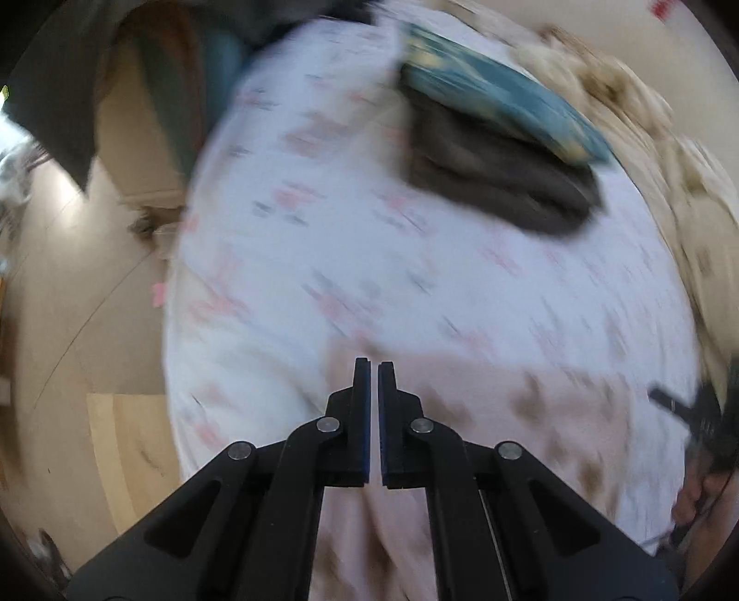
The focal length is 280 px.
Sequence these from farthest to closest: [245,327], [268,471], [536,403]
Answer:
[536,403] > [245,327] > [268,471]

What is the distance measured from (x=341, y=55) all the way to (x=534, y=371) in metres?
0.495

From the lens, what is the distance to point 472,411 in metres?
0.201

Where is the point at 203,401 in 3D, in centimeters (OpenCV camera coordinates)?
(-11.4, 7.0, 15.8)

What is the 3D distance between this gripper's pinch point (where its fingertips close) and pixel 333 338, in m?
0.070

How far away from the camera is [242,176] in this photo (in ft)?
0.722

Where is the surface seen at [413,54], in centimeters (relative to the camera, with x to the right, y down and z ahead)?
(4.3, -25.2, 21.3)

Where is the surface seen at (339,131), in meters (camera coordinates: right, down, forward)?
(-0.035, -0.177, 0.267)

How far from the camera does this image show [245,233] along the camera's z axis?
0.205m

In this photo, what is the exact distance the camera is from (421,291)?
23.0 cm

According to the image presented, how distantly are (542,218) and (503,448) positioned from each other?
315 millimetres

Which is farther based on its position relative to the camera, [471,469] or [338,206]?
[338,206]

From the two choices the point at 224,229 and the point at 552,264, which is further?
the point at 552,264

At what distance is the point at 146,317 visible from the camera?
0.558 meters

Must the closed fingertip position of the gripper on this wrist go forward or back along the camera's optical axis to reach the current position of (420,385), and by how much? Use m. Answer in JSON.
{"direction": "forward", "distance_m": 0.069}

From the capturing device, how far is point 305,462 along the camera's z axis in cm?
6.6

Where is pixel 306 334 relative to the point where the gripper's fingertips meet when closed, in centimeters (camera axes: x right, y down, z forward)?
(-4.4, -1.0, 6.0)

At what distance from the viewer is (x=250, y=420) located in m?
0.157

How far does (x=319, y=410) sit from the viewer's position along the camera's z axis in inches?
6.58

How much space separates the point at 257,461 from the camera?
68 mm

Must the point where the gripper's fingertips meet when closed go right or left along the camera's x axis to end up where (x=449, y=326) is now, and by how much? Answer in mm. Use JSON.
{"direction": "right", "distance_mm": 63}

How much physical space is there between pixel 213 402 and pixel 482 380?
20.4 cm

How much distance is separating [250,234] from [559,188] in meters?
0.349

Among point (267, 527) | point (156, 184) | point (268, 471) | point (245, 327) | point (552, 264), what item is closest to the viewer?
point (267, 527)

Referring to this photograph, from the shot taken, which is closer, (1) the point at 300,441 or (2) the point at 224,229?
(1) the point at 300,441

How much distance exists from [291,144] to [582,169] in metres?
0.376

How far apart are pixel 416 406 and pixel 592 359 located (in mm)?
299
